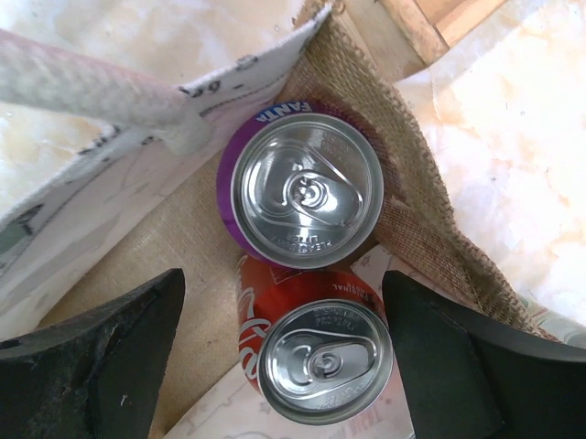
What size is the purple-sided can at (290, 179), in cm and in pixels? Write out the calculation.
True size ≈ 5.9 cm
Edges: (239, 128), (358, 246)
Apparent size = √((358 - 239)² + (246 - 128)²) = 168 px
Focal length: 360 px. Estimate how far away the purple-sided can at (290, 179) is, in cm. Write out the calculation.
Depth = focal length · true size / apparent size = 360 · 5.9 / 168 = 12.6 cm
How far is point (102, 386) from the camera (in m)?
0.08
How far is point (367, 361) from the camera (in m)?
0.14
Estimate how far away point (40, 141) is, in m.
0.21
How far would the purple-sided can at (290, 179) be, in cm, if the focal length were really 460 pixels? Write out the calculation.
Depth = focal length · true size / apparent size = 460 · 5.9 / 168 = 16.2 cm
